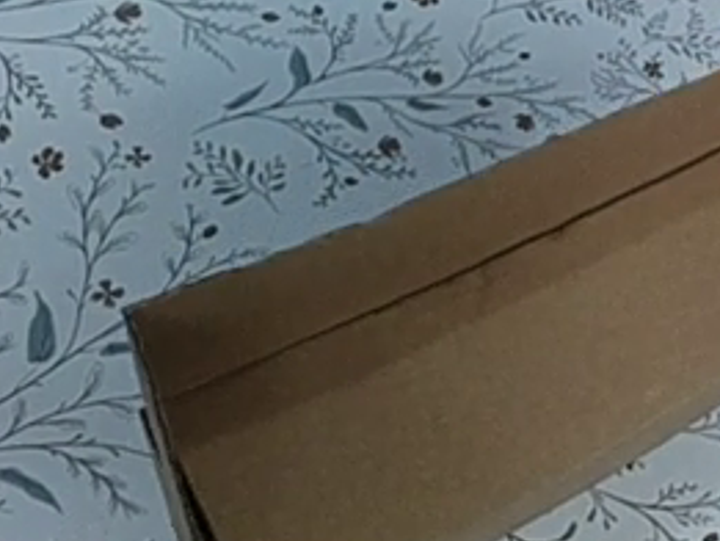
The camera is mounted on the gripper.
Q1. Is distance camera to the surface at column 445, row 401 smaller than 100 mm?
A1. No.

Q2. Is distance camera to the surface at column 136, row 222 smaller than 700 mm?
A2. Yes.

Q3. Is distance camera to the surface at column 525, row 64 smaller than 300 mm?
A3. No.

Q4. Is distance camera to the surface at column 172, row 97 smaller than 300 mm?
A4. No.

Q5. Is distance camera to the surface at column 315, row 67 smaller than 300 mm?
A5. No.

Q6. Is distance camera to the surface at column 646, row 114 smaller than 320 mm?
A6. Yes.

